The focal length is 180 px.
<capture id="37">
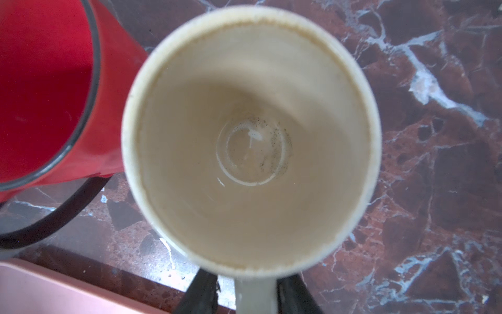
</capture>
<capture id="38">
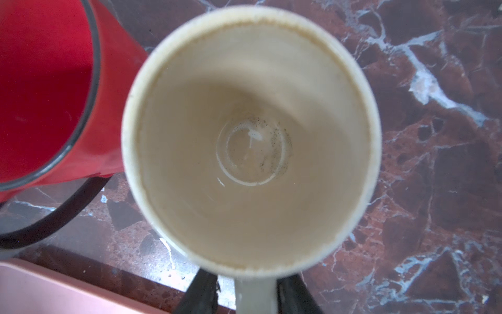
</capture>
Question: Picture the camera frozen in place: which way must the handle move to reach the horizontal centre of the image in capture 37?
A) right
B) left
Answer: A

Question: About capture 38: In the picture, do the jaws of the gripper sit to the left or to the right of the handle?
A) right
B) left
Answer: A

